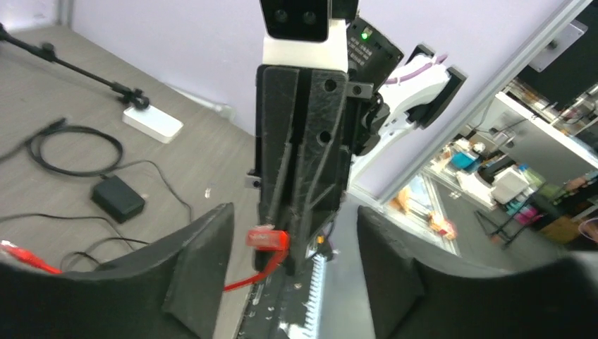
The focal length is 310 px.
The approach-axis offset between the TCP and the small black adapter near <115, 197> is 19.1 centimeters.
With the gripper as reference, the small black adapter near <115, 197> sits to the left.
